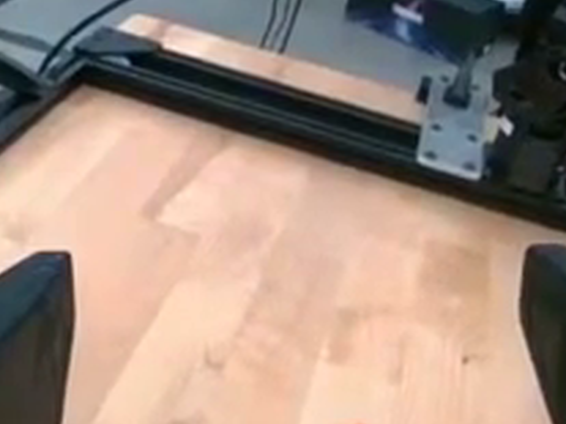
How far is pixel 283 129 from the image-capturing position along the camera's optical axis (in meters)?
0.710

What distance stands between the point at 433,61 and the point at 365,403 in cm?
295.4

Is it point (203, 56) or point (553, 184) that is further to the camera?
point (203, 56)

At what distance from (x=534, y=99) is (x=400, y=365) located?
24.8 centimetres

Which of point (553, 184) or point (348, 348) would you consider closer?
point (348, 348)

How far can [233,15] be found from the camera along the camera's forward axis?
3.297 metres

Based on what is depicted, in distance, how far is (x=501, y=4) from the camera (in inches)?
133.26

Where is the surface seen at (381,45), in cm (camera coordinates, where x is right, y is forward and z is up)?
(36.4, 332.2, 62.9)

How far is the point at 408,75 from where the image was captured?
3.148m

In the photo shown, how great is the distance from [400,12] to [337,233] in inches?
115.66

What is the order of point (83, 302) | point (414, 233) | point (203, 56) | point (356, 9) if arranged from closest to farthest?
point (83, 302)
point (414, 233)
point (203, 56)
point (356, 9)

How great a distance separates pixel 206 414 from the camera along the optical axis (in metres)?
0.455

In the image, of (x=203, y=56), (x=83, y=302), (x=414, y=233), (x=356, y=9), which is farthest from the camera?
(x=356, y=9)

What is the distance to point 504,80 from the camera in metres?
0.676

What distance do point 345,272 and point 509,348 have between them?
4.29 inches

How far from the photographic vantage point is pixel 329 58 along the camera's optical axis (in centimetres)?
311.8

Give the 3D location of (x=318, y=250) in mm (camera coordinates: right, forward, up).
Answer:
(22, 600, -24)

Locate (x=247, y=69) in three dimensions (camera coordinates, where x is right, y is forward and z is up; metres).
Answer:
(-0.034, 0.813, 0.132)

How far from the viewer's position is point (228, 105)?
0.717m

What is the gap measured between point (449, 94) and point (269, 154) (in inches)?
7.75

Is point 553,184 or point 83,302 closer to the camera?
point 83,302

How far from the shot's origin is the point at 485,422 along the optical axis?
498mm

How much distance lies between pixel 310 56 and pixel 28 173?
2.580 metres
